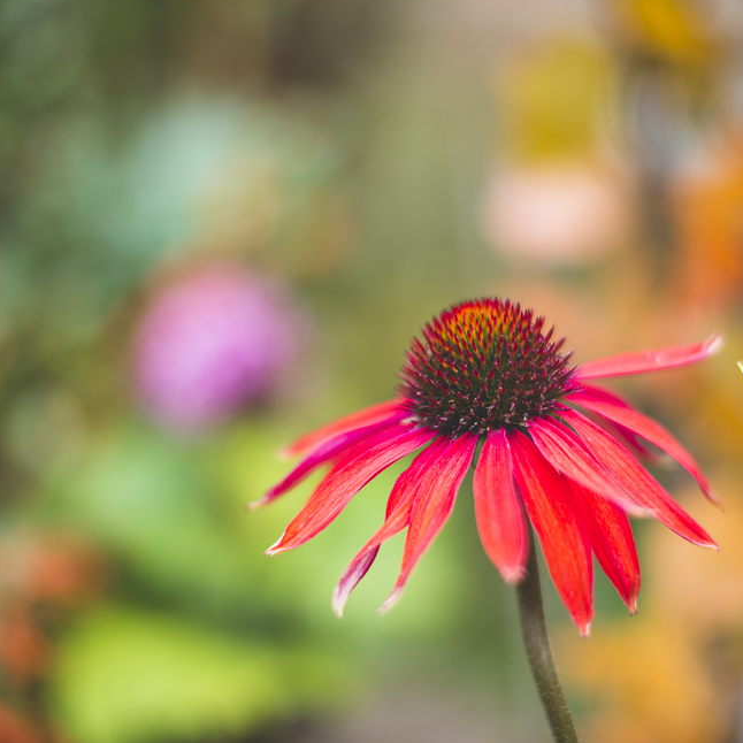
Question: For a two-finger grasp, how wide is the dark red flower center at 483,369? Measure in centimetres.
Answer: ~2.9 centimetres.

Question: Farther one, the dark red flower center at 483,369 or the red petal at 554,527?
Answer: The dark red flower center.

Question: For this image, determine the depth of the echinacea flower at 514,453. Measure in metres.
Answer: ~0.200 metres.

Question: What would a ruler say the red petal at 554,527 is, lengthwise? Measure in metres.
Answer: ~0.040 metres.

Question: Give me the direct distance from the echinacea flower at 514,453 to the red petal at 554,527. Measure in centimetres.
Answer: ~1.9 centimetres.

